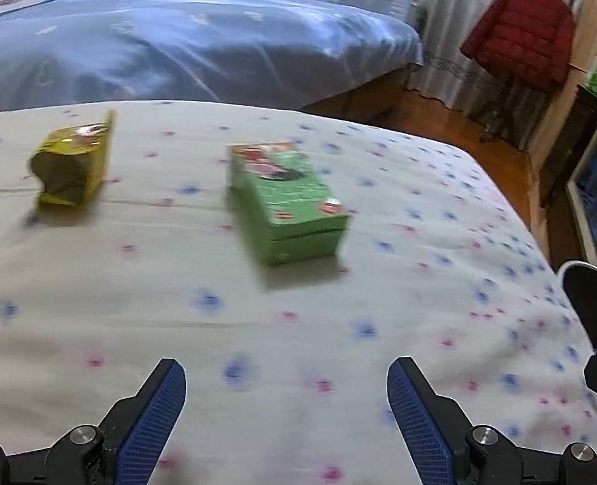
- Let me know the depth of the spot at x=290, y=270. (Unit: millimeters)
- 207 millimeters.
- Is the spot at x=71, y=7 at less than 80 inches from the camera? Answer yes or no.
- Yes.
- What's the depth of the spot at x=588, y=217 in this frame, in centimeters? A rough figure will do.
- 81 centimeters.
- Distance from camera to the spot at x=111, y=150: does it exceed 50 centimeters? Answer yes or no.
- No.
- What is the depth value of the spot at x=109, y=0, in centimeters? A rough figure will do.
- 102 centimeters.
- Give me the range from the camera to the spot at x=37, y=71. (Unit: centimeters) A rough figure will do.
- 37 centimeters.
